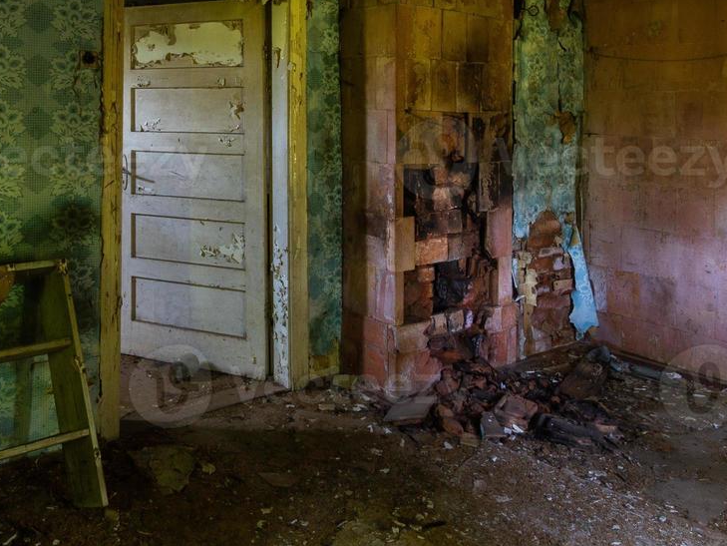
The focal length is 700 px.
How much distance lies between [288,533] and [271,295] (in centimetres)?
132

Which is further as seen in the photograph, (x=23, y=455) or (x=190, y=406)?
(x=190, y=406)

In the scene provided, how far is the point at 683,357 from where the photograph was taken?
411 centimetres

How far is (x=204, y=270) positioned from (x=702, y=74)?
2717 mm

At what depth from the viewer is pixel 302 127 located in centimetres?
334

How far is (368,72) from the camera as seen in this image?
11.1ft

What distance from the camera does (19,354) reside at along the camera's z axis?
2.21 m

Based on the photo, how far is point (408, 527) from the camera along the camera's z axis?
249cm

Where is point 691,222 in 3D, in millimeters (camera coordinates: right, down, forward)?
(1655, -289, 3998)

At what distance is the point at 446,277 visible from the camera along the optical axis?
3.75 meters

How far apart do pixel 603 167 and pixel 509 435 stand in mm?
1857

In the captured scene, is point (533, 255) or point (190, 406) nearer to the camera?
point (190, 406)

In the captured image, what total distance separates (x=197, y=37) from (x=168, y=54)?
20 cm

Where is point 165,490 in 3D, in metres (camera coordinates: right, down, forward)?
(-0.72, 0.77, 2.54)

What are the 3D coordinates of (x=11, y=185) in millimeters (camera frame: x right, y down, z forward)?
(-1293, -316, 2398)

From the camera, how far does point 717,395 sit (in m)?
3.85

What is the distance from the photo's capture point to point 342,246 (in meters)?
3.63

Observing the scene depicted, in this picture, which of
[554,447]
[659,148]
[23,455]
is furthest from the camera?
[659,148]

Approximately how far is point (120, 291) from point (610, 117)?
2.95m

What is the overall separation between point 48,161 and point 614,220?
3163 millimetres

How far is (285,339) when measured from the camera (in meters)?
3.47

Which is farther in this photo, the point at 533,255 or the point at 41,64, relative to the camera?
the point at 533,255

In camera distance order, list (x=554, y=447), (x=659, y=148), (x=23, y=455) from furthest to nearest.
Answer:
(x=659, y=148), (x=554, y=447), (x=23, y=455)
